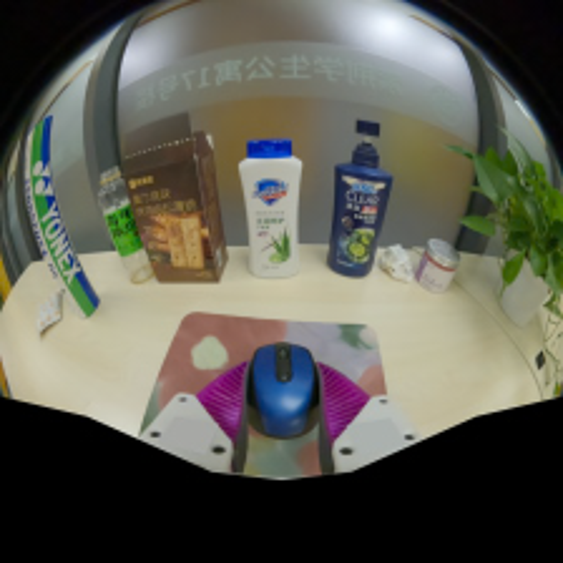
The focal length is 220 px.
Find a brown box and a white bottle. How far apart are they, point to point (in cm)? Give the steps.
Brown box: at (172, 179), depth ≈ 22.7 cm
White bottle: at (270, 177), depth ≈ 24.3 cm
Offset in the image plane ≈ 12.2 cm
Depth offset = 24.3 - 22.7 = 1.6 cm
Straight-line distance = √(offset in the image plane² + depth offset²) = √(12.2² + 1.6²) = 12.3 cm
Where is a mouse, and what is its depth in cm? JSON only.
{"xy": [282, 375], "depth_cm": 12.2}
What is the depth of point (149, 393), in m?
0.19
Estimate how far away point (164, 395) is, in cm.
19.3
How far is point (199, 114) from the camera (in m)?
0.33
